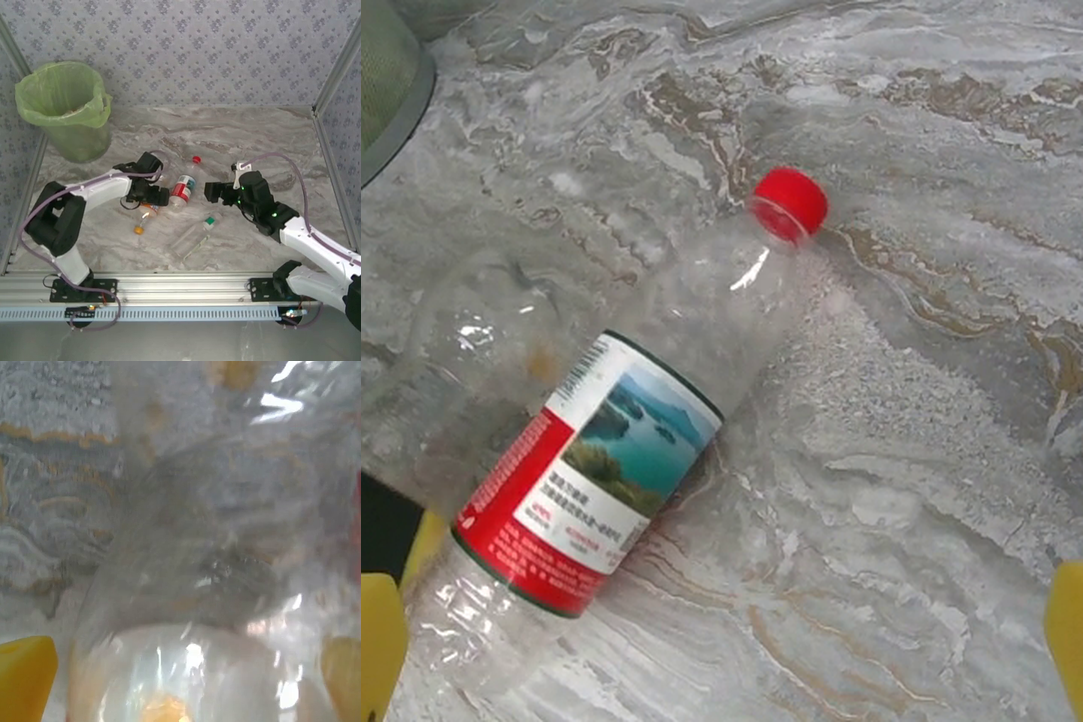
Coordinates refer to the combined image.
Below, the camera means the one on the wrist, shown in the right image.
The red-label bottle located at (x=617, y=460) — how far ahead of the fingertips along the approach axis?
The red-label bottle located at (x=617, y=460): 5 inches.
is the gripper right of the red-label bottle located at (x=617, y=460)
yep
